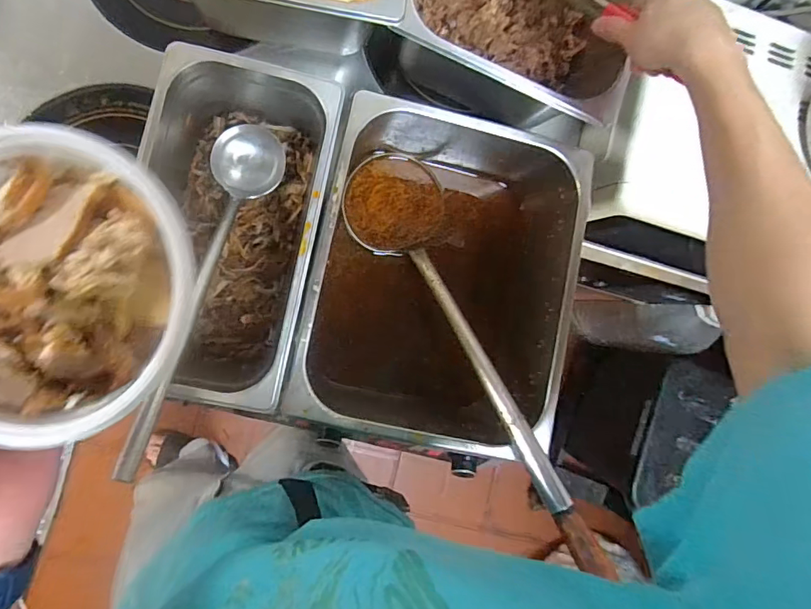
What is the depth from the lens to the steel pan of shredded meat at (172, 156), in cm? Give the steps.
Edge pixels: (260, 45), (183, 394)
Physical size across the line of sight ~ 36.6 cm
Apparent size = sqrt((260 - 183)**2 + (394 - 45)**2) = 357 px
Focal length ~ 490 px
Depth = focal length * physical size / apparent size = 490 * 36.6 / 357 = 50.2 cm
